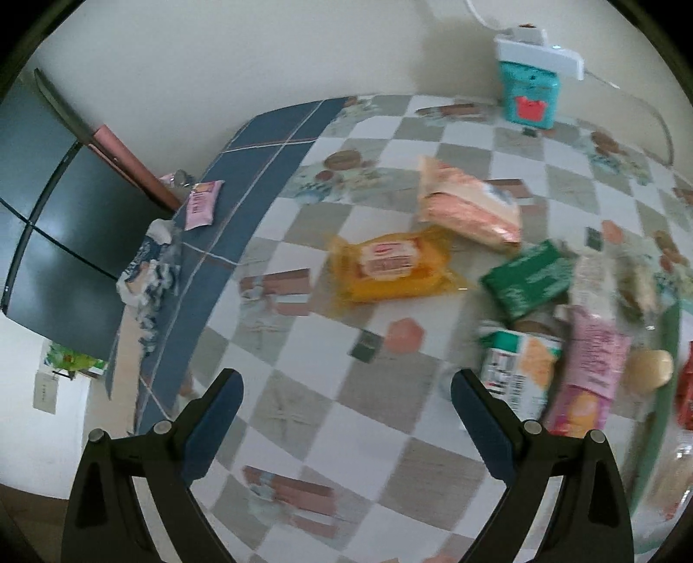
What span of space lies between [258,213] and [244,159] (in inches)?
7.51

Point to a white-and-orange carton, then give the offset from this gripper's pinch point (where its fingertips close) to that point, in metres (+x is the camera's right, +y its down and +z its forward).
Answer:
(519, 372), offset (0.115, 0.014, 0.012)

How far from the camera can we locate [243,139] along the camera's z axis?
18.99 inches

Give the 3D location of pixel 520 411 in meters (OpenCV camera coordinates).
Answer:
(0.113, 0.073, 0.133)

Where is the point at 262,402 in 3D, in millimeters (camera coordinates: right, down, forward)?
(-78, 99, 228)

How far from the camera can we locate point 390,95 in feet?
1.145

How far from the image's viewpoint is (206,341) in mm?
282

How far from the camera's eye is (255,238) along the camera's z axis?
0.318 m

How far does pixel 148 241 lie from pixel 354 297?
40.7cm

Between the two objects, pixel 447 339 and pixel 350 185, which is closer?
pixel 447 339

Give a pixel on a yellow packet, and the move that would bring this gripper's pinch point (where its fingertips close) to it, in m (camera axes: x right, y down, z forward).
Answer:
[392,270], offset (0.034, -0.054, 0.060)

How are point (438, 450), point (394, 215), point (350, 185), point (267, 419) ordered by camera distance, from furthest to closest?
point (350, 185) > point (394, 215) > point (267, 419) > point (438, 450)

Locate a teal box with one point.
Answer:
(530, 98)

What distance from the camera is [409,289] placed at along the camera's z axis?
0.640 ft

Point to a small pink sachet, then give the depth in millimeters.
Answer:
[203,203], 363 millimeters

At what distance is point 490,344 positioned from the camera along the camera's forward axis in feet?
0.517

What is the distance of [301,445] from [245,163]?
45.5 centimetres

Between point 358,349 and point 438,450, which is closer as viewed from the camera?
point 438,450

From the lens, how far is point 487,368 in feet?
0.497

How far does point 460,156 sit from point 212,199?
371 millimetres

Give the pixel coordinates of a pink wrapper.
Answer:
[591,368]

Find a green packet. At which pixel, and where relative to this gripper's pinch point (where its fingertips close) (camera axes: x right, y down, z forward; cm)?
(530, 279), offset (13.9, -4.8, 3.3)

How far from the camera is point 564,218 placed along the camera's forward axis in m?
0.189
